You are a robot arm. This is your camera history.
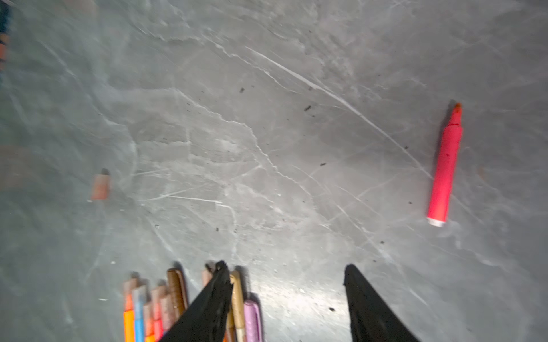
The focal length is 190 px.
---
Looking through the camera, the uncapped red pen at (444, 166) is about 194 millimetres away.
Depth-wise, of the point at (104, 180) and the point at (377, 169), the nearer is the point at (377, 169).
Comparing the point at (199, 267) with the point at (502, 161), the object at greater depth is the point at (199, 267).
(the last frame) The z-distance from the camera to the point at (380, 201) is 216 millimetres.
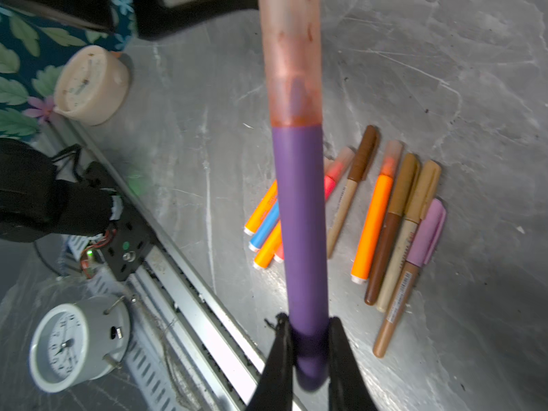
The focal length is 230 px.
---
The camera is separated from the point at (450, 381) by 169 millimetres.
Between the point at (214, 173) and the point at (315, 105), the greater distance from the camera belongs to the point at (214, 173).
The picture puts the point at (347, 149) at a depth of 235 millimetres.
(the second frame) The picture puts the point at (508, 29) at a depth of 194 millimetres.
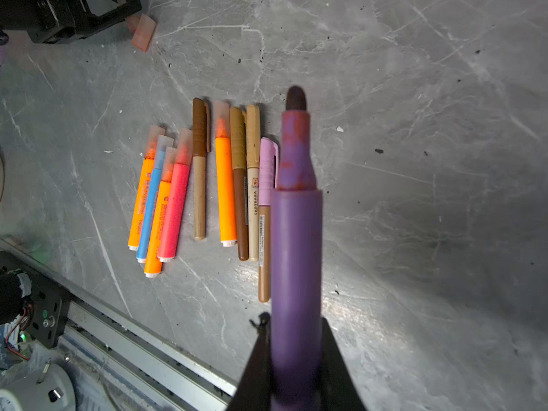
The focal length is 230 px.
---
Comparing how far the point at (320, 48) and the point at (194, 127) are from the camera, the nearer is the point at (320, 48).
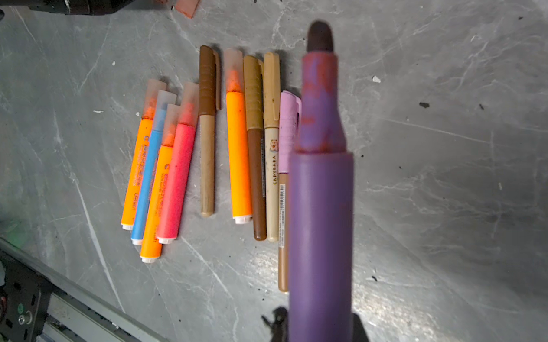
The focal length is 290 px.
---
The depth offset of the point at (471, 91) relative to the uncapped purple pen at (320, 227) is 104 millimetres.
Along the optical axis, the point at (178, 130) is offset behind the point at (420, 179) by 89 millimetres.
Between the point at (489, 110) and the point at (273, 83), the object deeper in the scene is the point at (273, 83).
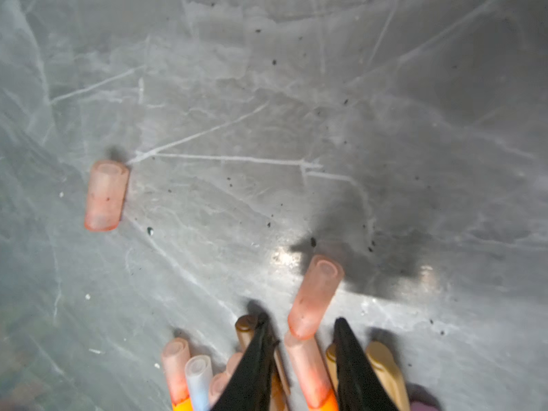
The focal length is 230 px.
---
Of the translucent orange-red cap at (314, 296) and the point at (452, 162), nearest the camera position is the point at (452, 162).
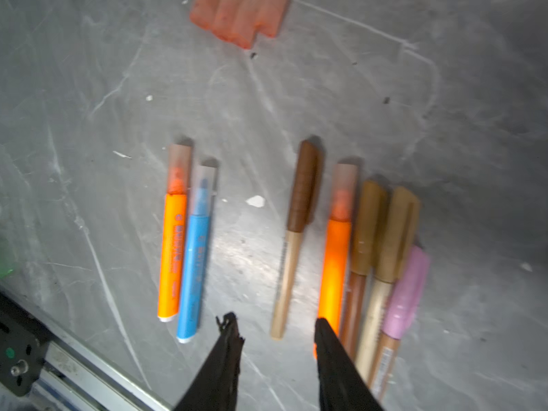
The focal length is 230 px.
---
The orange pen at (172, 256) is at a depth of 180 millimetres.
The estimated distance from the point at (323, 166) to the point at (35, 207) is 272 millimetres.
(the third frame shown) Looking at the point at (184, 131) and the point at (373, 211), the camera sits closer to the point at (373, 211).
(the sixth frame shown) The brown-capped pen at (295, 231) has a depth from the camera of 161 millimetres.
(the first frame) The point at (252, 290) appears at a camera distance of 239 millimetres.
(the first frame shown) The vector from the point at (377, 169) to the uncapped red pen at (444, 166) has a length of 62 millimetres.
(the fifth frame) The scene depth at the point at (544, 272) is 77 millimetres.
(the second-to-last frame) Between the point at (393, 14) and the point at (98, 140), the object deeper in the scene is the point at (98, 140).
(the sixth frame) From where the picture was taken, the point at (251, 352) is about 186 millimetres away.
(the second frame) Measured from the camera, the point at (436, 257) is 188 millimetres away.
